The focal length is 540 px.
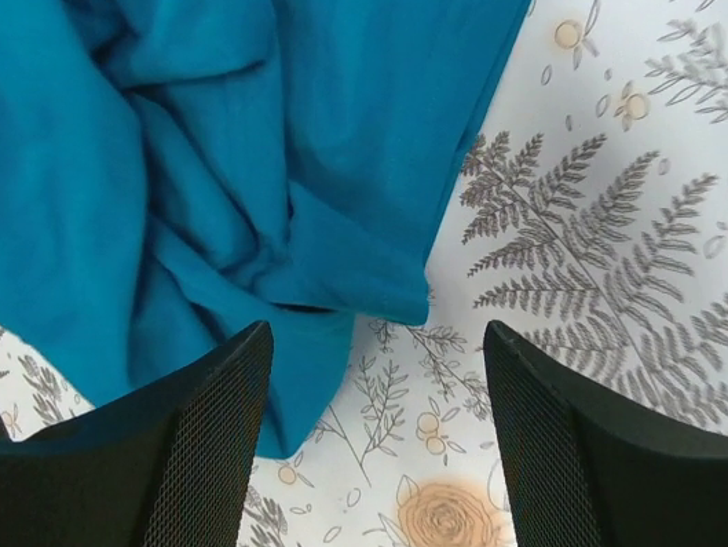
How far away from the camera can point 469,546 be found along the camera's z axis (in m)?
0.23

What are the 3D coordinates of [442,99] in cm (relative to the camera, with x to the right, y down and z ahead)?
(2.8, -6.3, 19.3)

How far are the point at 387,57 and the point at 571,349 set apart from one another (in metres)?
0.13

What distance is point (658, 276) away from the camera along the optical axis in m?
0.19

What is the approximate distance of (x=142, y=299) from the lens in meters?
0.19

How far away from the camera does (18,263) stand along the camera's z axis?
0.17 metres

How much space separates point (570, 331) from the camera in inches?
7.87

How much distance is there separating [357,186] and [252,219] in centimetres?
4.1

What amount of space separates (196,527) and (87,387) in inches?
5.16

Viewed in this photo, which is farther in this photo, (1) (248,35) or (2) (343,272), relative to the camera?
(2) (343,272)

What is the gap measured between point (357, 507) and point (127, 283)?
146 millimetres

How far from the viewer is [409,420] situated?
0.755ft

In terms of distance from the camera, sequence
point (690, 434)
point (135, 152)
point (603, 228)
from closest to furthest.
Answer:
point (690, 434)
point (135, 152)
point (603, 228)

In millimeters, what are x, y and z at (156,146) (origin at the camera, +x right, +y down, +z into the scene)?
(-69, -42, 181)

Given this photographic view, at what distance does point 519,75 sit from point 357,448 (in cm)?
16.8

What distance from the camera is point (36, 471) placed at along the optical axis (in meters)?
0.05

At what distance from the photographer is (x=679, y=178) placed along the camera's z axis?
17.7 centimetres

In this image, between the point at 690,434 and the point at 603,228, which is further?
the point at 603,228

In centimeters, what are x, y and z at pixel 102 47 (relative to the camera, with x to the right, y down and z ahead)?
(-8.4, -7.3, 17.4)

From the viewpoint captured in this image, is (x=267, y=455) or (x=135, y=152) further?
(x=267, y=455)

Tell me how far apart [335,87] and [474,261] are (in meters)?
0.08

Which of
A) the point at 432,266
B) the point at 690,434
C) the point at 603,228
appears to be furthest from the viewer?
the point at 432,266

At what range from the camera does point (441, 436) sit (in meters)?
0.23
